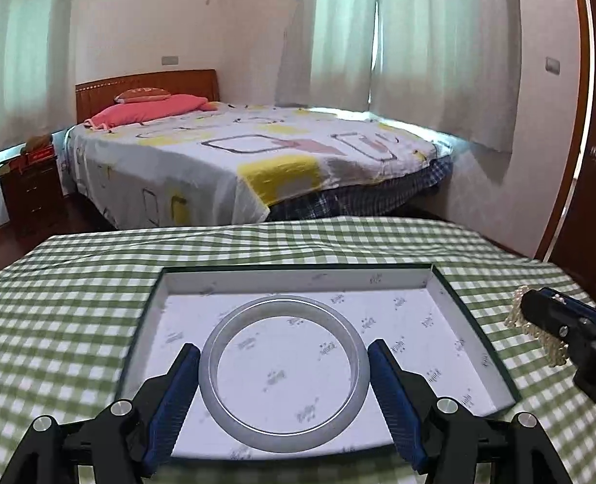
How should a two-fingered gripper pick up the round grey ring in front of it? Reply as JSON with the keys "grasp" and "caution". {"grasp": "Close the fingers on opposite sides of the ring's outer edge, or pinch its rim at one point", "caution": "Use only as much force as needed, so the ring isn't bent or dropped"}
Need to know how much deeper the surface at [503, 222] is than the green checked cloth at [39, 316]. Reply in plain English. by 119.7 cm
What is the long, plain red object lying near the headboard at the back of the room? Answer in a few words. A pillow
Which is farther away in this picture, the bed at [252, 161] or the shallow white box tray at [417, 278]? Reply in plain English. I'd go with the bed.
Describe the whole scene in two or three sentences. A black and dark blue robotic gripper reaches over a table spread with a checked cloth, with a grey ring between its fingers and a shallow, pale patterned tray beyond. Part of another dark mechanical arm shows at the right edge. Behind the table is a bedroom with a large bed, a small dark wooden cabinet and pale curtains over the windows.
